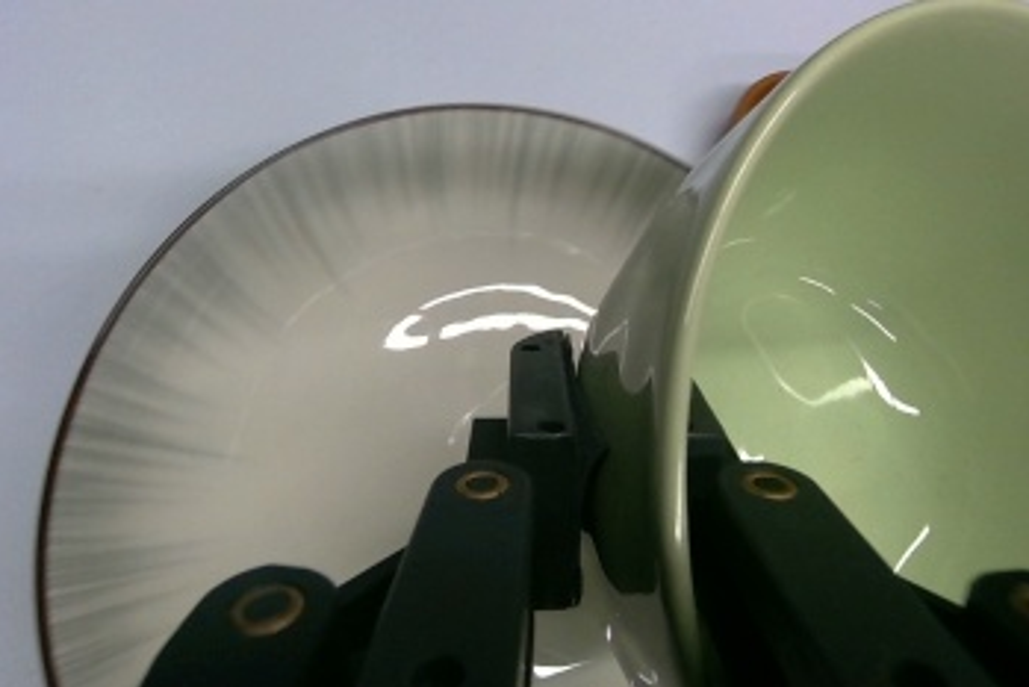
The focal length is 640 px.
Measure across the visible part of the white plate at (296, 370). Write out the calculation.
Real span ~ 14.4 cm
Opposite edges: (48, 669), (523, 113)
Apparent span = sqrt((523 - 48)**2 + (669 - 113)**2) = 731 px
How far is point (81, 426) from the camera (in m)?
0.112
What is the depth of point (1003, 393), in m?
0.154
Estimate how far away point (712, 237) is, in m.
0.075
